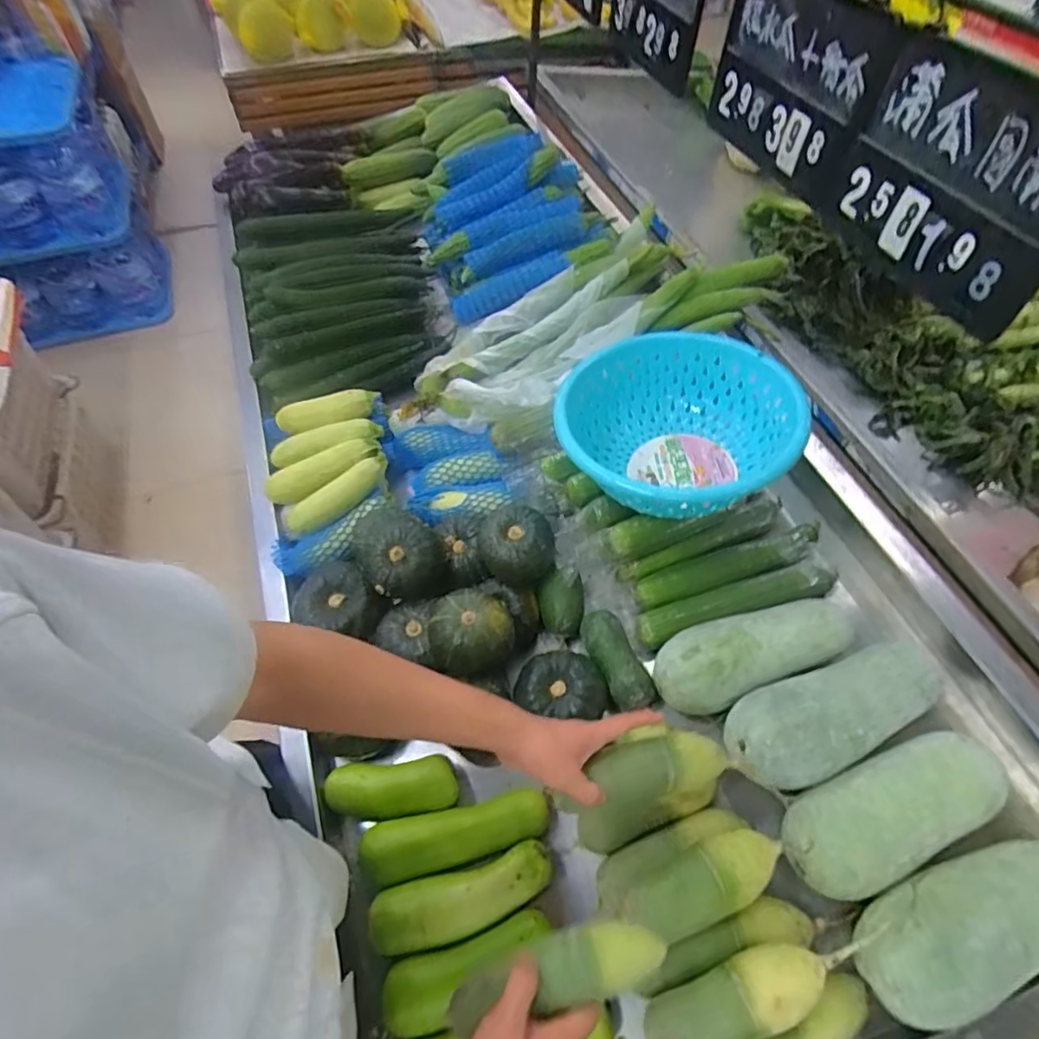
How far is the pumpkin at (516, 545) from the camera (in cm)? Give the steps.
Edge pixels: (516, 502), (516, 589)
True size ≈ 11.7 cm
Size in the image = 589 − 502 = 87 px
Focal length ≈ 580 px
Depth = focal length × true size ÷ size in the image = 580 × 11.7 ÷ 87 = 78.0 cm
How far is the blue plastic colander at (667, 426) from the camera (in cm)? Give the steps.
Edge pixels: (552, 424), (812, 424)
True size ≈ 36.1 cm
Size in the image = 812 − 552 = 260 px
Depth = focal length × true size ÷ size in the image = 580 × 36.1 ÷ 260 = 80.5 cm
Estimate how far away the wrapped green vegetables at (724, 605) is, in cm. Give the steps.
Edge pixels: (637, 635), (834, 572)
True size ≈ 27.9 cm
Size in the image = √((834 − 637)² + (635 − 572)²) = 207 px
Depth = focal length × true size ÷ size in the image = 580 × 27.9 ÷ 207 = 78.2 cm
